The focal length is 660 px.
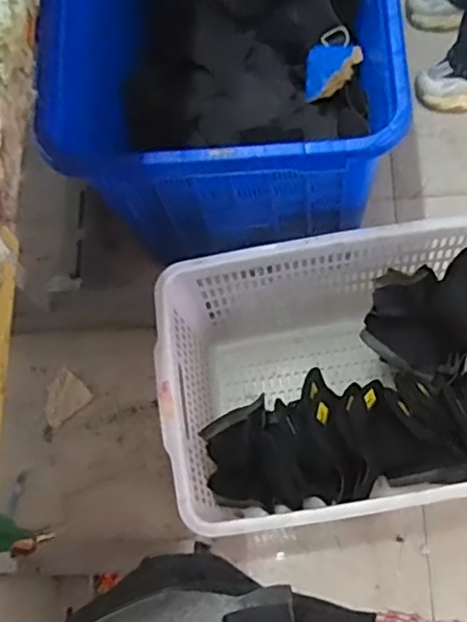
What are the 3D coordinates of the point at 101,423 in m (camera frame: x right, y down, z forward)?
(-0.232, 0.206, 1.191)

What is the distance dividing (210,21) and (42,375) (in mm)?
745

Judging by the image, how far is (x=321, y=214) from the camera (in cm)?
108.9

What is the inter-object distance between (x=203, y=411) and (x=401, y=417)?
33.5cm

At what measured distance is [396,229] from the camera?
3.353ft

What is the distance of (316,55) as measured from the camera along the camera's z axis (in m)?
1.236

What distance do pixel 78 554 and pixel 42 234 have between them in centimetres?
64.0

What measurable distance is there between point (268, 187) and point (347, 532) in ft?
1.862

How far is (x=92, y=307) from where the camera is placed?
1.328m

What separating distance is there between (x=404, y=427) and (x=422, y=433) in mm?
37

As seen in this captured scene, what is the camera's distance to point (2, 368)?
1.522 feet

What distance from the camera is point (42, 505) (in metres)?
1.166

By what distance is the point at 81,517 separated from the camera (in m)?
1.155

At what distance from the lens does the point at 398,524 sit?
1045 millimetres

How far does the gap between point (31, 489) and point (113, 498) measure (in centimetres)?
14.5

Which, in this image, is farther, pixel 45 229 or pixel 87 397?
pixel 45 229

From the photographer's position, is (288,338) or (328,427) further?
(288,338)

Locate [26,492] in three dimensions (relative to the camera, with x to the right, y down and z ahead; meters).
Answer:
(-0.360, 0.323, 1.169)

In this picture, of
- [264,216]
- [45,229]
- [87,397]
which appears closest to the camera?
[264,216]

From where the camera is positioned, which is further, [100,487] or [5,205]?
[100,487]

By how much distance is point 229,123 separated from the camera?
4.149ft

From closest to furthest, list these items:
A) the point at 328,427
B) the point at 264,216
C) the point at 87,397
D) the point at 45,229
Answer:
the point at 328,427, the point at 264,216, the point at 87,397, the point at 45,229

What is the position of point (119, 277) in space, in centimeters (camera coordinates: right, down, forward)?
(-22.0, -5.9, 135.4)
